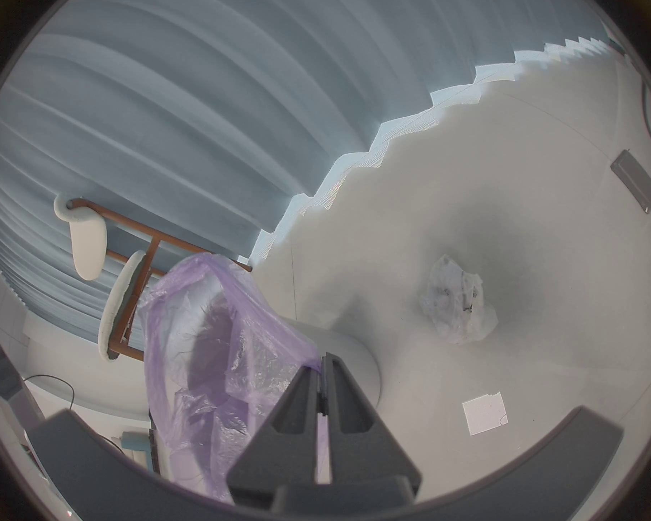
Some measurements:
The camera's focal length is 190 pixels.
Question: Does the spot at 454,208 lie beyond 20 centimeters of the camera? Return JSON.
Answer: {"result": true}

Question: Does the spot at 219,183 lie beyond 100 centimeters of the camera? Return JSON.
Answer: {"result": false}

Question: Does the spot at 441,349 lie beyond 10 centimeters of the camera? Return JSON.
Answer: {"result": true}

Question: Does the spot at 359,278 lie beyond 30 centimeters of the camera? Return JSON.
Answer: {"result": true}

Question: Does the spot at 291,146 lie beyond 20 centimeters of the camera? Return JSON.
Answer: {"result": true}

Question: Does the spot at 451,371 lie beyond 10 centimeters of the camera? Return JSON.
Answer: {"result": true}

